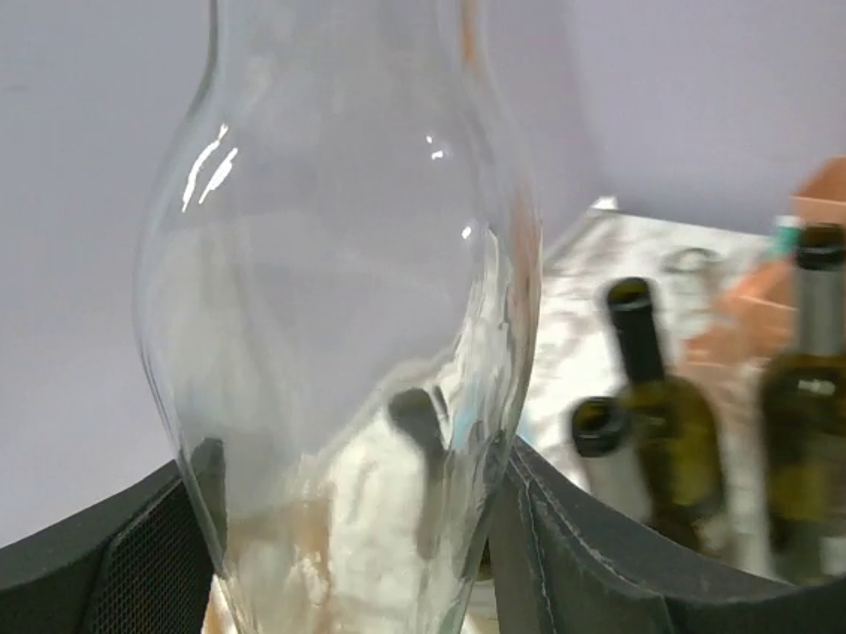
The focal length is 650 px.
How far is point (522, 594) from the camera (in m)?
0.11
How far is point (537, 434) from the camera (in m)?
0.69
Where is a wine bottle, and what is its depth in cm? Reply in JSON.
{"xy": [598, 417], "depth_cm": 29.7}
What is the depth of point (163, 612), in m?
0.10
